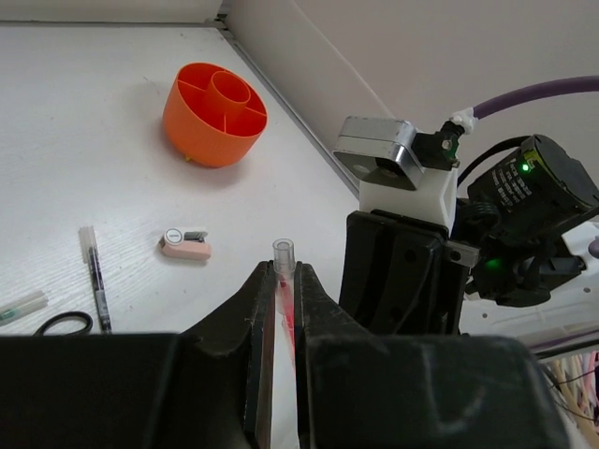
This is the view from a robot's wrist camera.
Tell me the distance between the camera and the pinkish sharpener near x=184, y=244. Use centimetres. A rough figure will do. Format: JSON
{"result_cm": 48}

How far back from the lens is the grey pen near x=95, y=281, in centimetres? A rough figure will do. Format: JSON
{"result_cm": 41}

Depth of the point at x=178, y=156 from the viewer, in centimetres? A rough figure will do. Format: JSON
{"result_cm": 57}

